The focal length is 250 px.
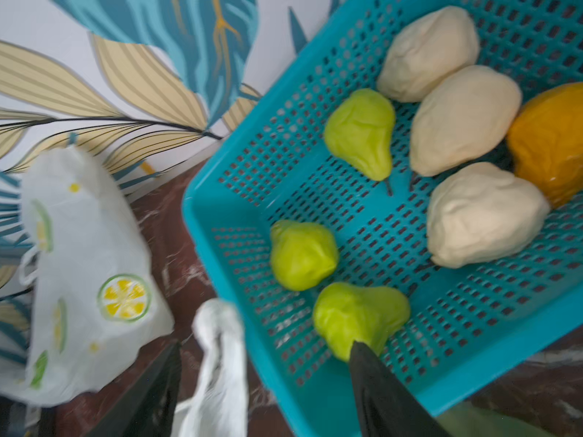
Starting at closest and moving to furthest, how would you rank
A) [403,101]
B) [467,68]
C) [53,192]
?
[467,68] < [403,101] < [53,192]

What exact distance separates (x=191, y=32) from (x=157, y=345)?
16.39 inches

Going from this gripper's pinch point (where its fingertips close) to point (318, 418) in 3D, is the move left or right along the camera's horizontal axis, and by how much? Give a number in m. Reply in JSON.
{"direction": "right", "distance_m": 0.029}

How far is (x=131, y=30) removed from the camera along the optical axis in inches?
9.64

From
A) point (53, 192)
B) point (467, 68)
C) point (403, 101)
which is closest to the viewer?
point (467, 68)

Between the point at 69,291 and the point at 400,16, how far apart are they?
20.08 inches

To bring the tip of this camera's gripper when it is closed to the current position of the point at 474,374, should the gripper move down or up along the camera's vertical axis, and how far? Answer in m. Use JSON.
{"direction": "down", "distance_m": 0.036}

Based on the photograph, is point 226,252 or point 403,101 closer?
point 226,252

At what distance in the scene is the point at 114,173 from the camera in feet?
1.40

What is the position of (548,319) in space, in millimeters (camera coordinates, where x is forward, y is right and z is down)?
(153, 140, 52)

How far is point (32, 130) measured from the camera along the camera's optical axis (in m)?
0.30

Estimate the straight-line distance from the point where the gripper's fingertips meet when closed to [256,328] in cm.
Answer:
12.4

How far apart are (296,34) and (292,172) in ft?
0.53

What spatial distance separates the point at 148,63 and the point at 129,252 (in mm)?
231

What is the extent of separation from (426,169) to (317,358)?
0.20 m

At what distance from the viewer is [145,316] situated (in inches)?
12.57

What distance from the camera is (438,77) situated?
24.1 cm

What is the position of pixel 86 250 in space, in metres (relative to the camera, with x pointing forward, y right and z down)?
(0.301, -0.276, 0.040)

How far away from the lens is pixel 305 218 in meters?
0.32

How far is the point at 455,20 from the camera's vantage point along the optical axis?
230mm

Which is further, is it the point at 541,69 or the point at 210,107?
the point at 210,107

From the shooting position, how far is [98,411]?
39.4 cm

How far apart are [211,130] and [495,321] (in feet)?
1.34

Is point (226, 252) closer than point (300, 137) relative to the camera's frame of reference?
Yes

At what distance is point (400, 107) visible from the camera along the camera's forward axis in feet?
0.98

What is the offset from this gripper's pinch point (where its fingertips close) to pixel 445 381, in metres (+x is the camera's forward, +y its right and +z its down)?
(0.069, 0.104, 0.044)

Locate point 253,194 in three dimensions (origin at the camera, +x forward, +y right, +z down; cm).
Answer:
(31.0, -5.0, -2.9)
